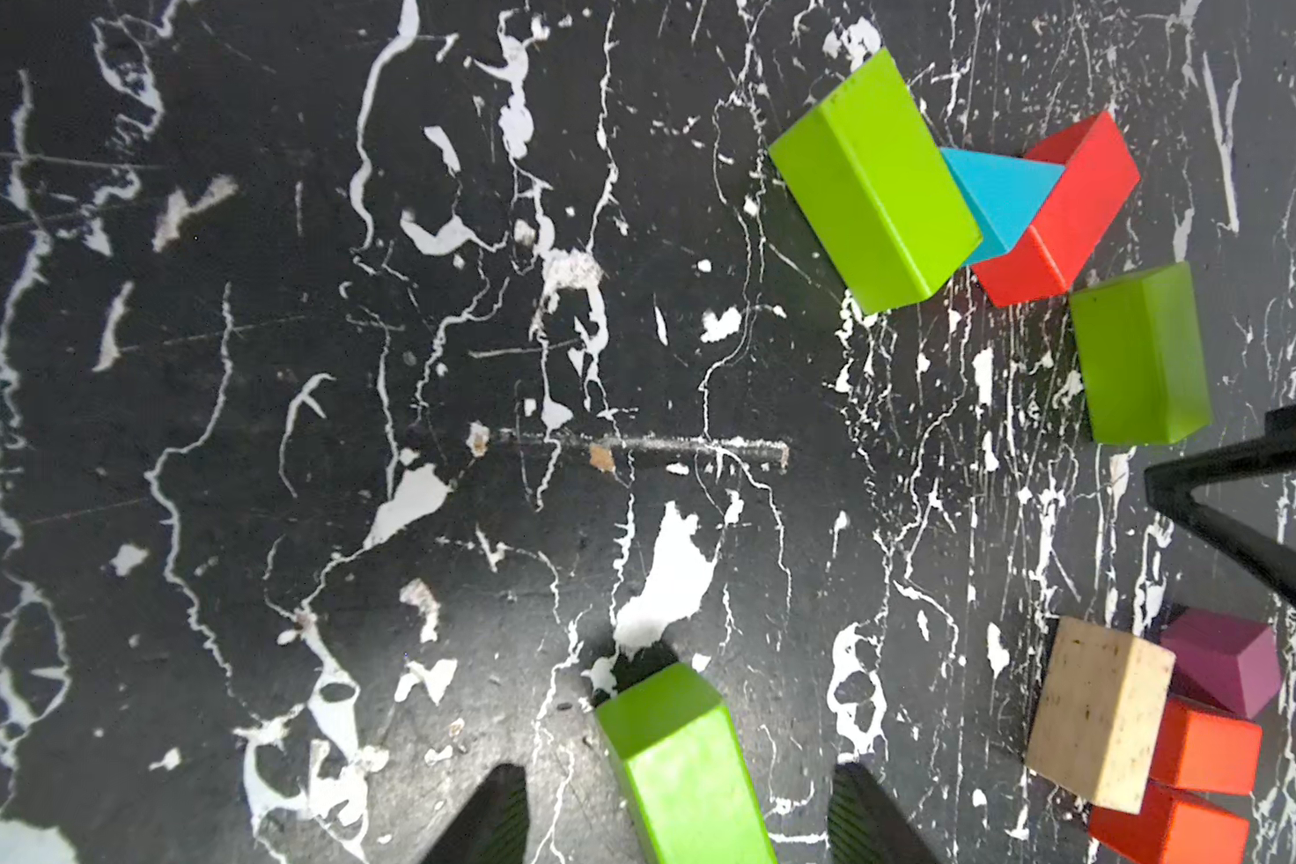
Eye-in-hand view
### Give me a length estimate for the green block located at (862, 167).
It's 5.8 cm long.

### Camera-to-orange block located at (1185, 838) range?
Around 23.1 cm.

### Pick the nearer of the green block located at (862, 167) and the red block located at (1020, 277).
The closer one is the green block.

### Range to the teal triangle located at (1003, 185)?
Around 18.1 cm.

